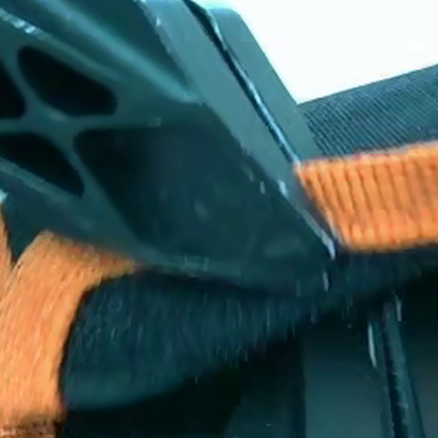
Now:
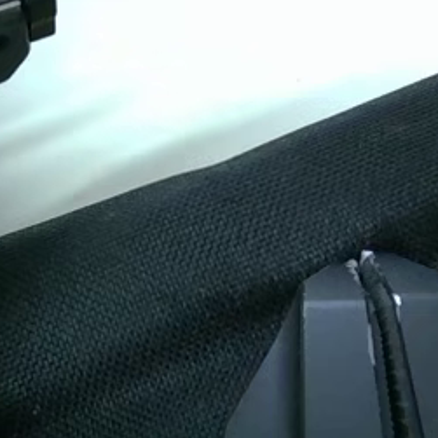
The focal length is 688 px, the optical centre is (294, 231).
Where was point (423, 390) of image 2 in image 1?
on the gripper
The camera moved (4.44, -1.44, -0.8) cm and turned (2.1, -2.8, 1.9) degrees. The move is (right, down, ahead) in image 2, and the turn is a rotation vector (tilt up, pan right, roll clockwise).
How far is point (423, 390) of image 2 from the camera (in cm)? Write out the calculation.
In image 1: it moves with the camera, so can't triangulate
Depth: about 6.6 cm
